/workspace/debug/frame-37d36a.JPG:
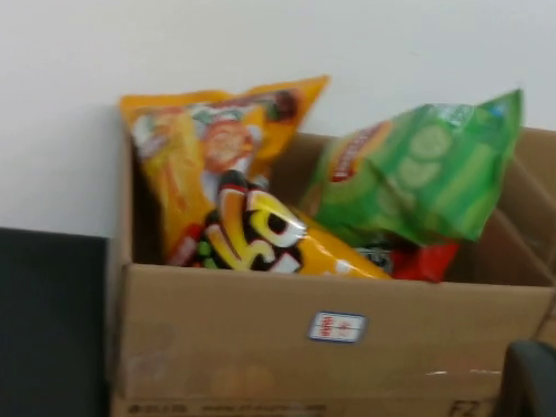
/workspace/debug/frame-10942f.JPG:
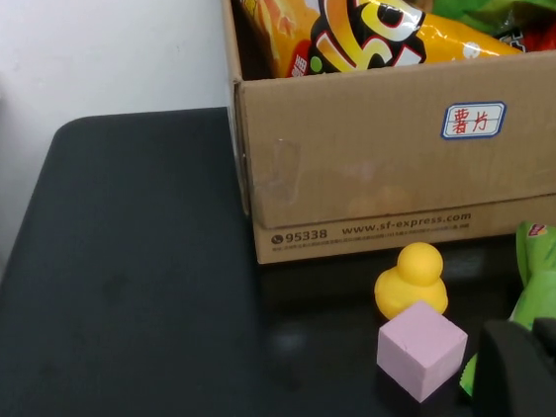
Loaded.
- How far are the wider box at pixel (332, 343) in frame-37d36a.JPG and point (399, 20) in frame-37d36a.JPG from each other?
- 29.7 cm
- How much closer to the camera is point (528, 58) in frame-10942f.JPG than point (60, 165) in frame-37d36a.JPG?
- 27.0 cm
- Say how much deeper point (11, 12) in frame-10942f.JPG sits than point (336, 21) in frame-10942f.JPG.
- 19.6 cm
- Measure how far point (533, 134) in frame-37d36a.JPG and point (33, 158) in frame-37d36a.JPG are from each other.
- 47.0 cm
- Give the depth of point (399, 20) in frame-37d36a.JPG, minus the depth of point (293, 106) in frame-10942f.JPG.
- 24.2 cm
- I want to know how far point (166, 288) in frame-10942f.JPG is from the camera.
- 43.2 cm
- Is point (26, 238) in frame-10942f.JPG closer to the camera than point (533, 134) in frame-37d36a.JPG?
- yes
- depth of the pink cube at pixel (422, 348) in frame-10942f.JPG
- 34.6 cm
